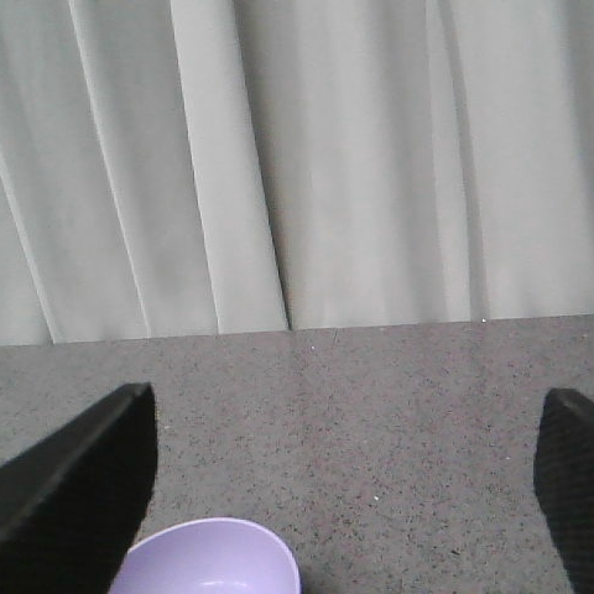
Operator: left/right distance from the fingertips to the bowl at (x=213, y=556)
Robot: The side offset from the fingertips to the bowl at (x=213, y=556) works out to 9.1 centimeters to the left.
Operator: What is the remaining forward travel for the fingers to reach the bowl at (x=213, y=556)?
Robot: Projected onto the approach axis, the distance from the fingertips to the bowl at (x=213, y=556) comes to 22.4 centimeters.
